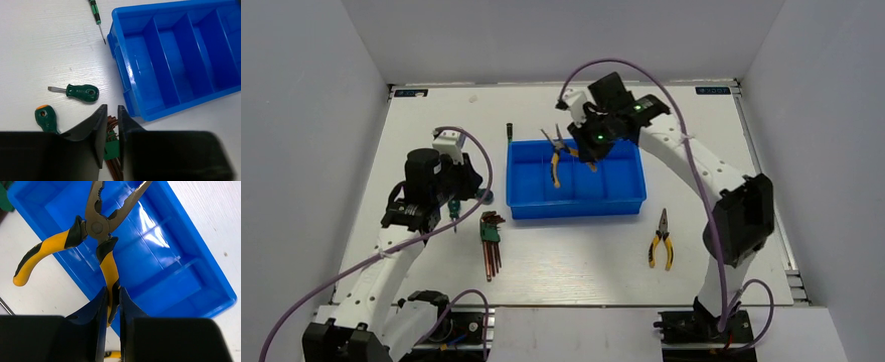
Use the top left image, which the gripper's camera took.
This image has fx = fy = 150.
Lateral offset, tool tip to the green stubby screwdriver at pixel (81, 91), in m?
0.063m left
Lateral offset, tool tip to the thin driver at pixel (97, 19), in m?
0.041m left
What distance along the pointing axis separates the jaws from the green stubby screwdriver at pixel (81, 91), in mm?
90mm
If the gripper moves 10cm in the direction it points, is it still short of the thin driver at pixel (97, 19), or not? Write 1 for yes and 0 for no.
1
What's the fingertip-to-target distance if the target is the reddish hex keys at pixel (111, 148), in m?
0.160m
